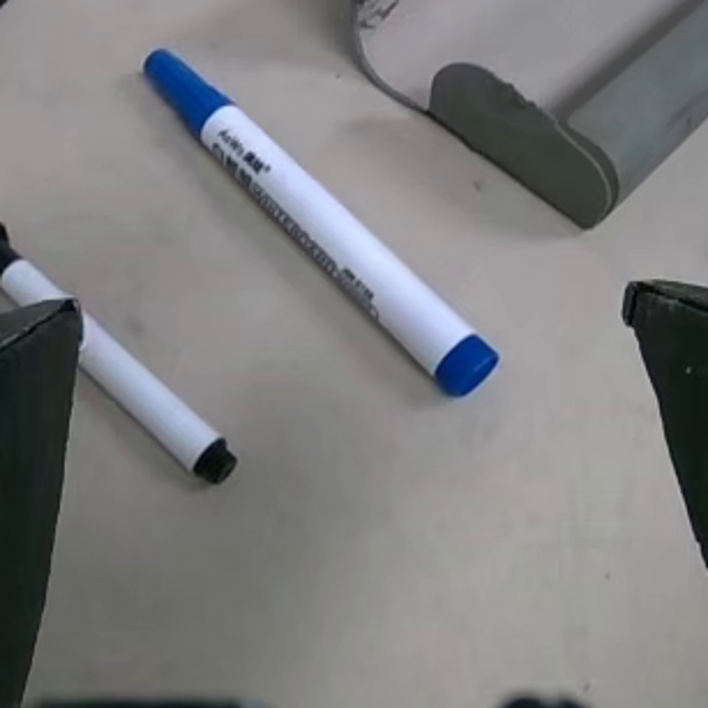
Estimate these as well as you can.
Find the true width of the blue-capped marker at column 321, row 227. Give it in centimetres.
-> 1.3 centimetres.
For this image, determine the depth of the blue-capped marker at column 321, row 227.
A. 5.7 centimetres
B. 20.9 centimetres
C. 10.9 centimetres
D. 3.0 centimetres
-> B
